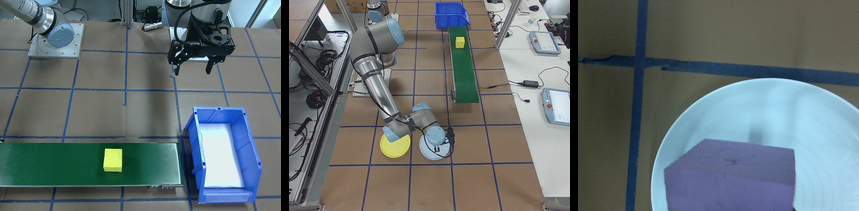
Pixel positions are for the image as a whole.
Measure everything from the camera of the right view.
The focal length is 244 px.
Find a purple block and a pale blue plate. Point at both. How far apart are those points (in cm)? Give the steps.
Purple block: pixel (730, 197), depth ≈ 12.3 cm
Pale blue plate: pixel (818, 174), depth ≈ 18.9 cm
Difference in the image plane ≈ 7.3 cm
Depth difference = 18.9 − 12.3 = 6.6 cm
Straight-line distance = √(difference in the image plane² + depth difference²) = √(7.3² + 6.6²) = 9.8 cm
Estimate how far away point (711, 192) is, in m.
0.125
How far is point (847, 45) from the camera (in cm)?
17.8
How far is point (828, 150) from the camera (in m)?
0.185
